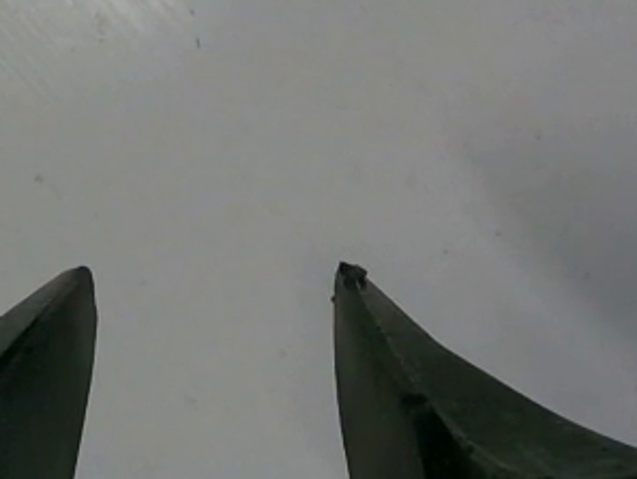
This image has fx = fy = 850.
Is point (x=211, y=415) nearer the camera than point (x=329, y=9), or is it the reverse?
Point (x=329, y=9)
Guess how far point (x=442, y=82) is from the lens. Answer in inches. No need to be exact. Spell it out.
Ten inches
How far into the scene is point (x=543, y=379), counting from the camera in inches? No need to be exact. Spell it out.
Twelve inches
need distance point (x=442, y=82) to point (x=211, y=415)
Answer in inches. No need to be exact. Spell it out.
Six inches
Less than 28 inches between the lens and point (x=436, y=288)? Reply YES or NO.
YES
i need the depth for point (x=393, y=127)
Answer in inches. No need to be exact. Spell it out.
Eleven inches
